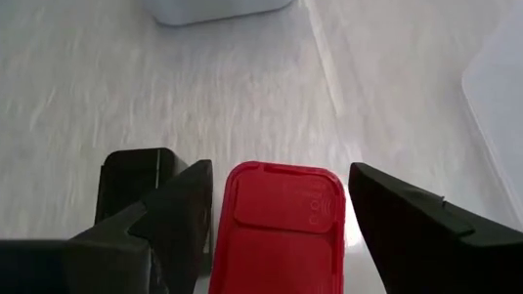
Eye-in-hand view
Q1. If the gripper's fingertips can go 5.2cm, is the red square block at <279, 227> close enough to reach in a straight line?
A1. yes

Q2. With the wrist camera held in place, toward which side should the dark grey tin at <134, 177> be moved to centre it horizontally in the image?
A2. right

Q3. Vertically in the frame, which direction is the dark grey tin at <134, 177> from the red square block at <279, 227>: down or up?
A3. up

